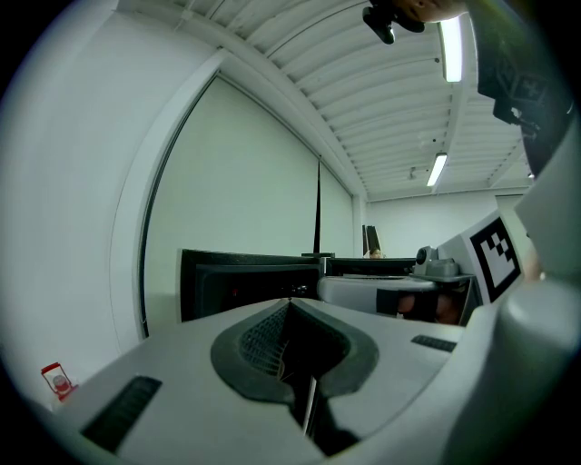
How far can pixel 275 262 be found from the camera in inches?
11.71

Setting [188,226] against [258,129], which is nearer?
[188,226]

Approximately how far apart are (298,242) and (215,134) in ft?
4.204

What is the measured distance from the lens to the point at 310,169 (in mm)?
1837

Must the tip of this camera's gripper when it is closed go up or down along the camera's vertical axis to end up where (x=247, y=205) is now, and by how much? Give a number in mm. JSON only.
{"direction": "up", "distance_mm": 263}

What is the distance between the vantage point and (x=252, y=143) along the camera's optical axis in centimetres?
107.1

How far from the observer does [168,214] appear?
598 mm

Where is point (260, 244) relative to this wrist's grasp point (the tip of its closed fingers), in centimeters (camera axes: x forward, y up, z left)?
(101.6, -4.9, 26.5)

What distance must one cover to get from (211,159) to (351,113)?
202.2cm

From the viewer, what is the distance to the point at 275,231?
1.276 m

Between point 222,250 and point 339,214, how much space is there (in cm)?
239.2

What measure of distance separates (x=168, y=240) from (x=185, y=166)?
1.467 ft

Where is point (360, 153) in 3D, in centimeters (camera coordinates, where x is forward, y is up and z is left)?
(234.9, 159.6, -140.3)

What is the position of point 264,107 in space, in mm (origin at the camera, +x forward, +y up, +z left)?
(1152, 1339, 280)

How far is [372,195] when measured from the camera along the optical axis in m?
3.942

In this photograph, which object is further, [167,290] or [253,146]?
[253,146]

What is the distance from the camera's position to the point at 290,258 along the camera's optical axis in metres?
0.330

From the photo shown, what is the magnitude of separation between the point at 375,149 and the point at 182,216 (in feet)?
10.254

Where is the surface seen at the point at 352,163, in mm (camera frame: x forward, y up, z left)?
(2714, 1529, -1376)

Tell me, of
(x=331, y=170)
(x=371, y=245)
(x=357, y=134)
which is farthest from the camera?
(x=371, y=245)

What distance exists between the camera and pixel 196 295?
0.589ft

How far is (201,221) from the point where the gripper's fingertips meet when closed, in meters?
0.858

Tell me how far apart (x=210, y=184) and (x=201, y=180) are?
0.061m

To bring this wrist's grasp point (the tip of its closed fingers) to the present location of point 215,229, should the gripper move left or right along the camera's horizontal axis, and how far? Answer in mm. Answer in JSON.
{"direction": "left", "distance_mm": 496}

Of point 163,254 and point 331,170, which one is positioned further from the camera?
point 331,170

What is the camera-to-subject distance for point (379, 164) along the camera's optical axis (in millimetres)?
2597

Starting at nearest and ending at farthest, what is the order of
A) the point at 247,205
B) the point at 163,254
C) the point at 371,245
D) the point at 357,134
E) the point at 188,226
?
the point at 163,254 < the point at 188,226 < the point at 247,205 < the point at 357,134 < the point at 371,245
